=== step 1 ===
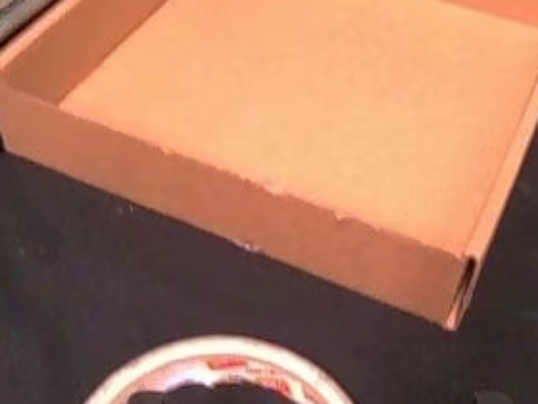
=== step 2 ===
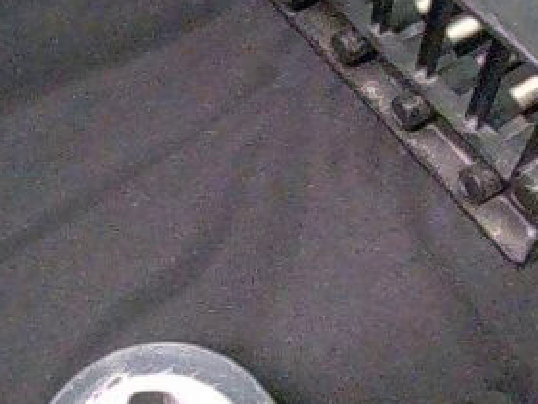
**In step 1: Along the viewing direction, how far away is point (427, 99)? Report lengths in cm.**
33.9 cm

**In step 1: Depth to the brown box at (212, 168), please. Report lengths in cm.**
25.8 cm

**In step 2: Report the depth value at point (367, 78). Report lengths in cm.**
24.6 cm

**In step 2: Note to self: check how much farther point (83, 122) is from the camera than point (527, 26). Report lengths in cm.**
10.1 cm

